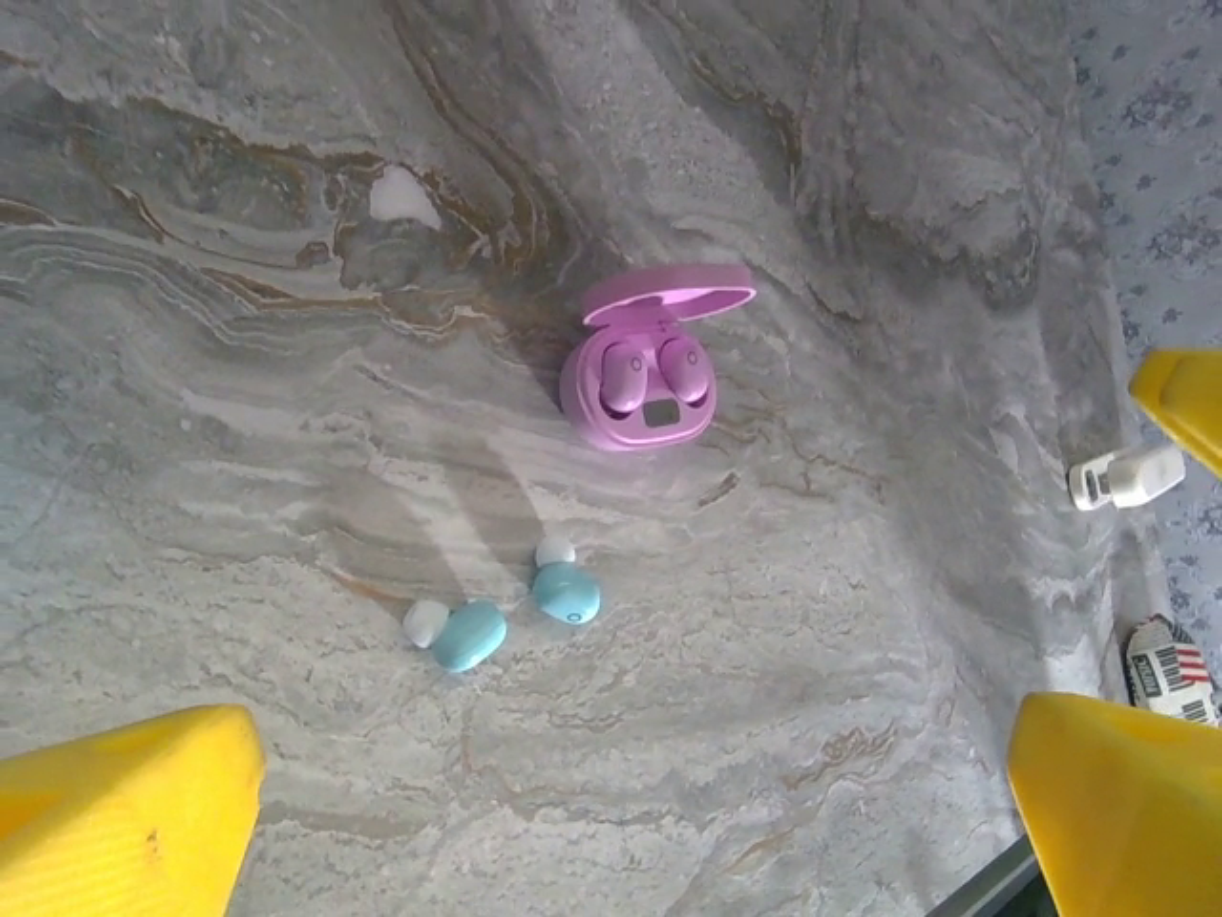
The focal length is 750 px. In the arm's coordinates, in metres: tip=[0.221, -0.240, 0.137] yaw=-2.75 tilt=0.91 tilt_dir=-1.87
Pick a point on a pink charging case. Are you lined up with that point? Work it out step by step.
Pink charging case: pixel (638, 386)
Where the gripper would land if it went straight down: (321, 679)
Offset right in the picture ≈ 0.085 m
Offset up in the picture ≈ 0.087 m
Picture right, in the arm's axes = (cos(yaw), sin(yaw)) = (cos(-2.75), sin(-2.75)) = (-0.924, -0.382)
Picture up, in the arm's axes = (-sin(yaw), cos(yaw)) = (0.382, -0.924)
Move = offset right × picture right + offset up × picture up = 0.085 × (-0.924, -0.382) + 0.087 × (0.382, -0.924) = (-0.045, -0.113) m
Target = tip + move = (0.221, -0.240) + (-0.045, -0.113) = (0.176, -0.353) m
Length of the move = √((-0.045)² + (-0.113)²) = 0.122 m
Lined up (within 0.02 m)? 0.122 ≥ 0.02, so no
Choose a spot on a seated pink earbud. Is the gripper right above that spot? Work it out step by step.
Seated pink earbud: pixel (684, 367)
Where the gripper would land if it went straight down: (321, 679)
Offset right in the picture ≈ 0.102 m
Offset up in the picture ≈ 0.096 m
Picture right, in the arm's axes = (cos(yaw), sin(yaw)) = (cos(-2.75), sin(-2.75)) = (-0.924, -0.382)
Picture up, in the arm's axes = (-sin(yaw), cos(yaw)) = (0.382, -0.924)
Move = offset right × picture right + offset up × picture up = 0.102 × (-0.924, -0.382) + 0.096 × (0.382, -0.924) = (-0.058, -0.128) m
Target = tip + move = (0.221, -0.240) + (-0.058, -0.128) = (0.163, -0.368) m
Length of the move = √((-0.058)² + (-0.128)²) = 0.141 m
Lined up (within 0.02 m)? 0.141 ≥ 0.02, so no
